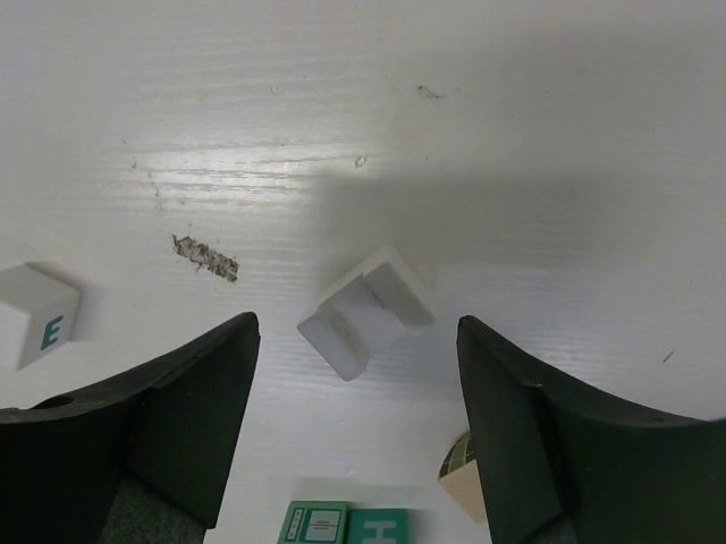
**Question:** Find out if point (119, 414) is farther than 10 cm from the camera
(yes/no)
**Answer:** no

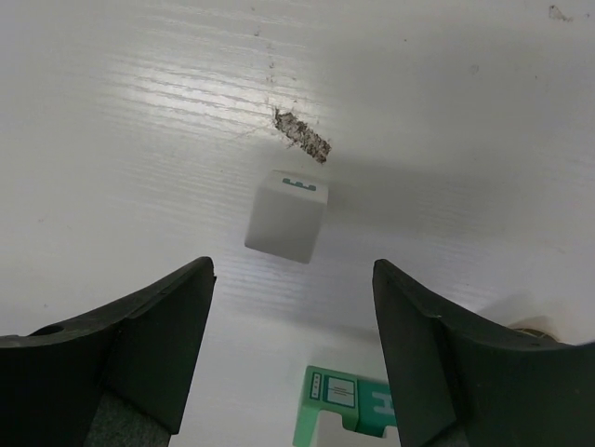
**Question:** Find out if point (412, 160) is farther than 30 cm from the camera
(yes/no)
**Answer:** no

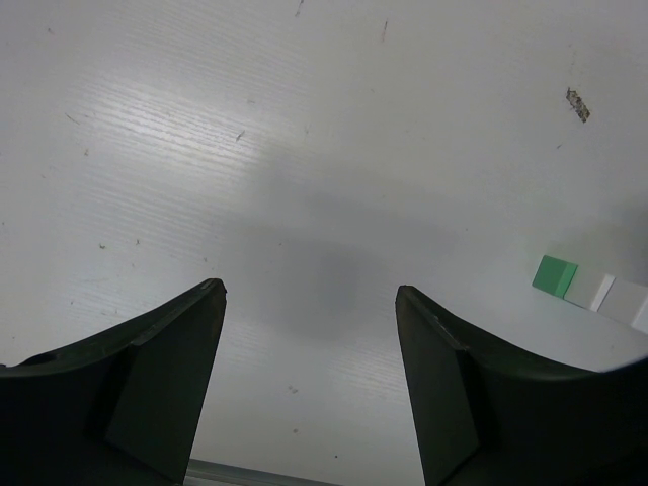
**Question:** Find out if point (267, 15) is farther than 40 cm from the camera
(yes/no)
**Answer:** no

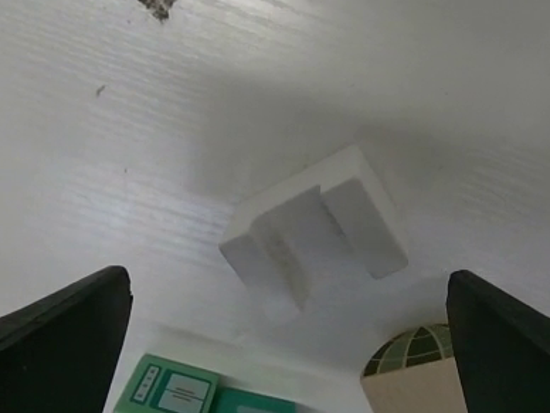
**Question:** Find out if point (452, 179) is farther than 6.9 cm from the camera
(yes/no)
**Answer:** yes

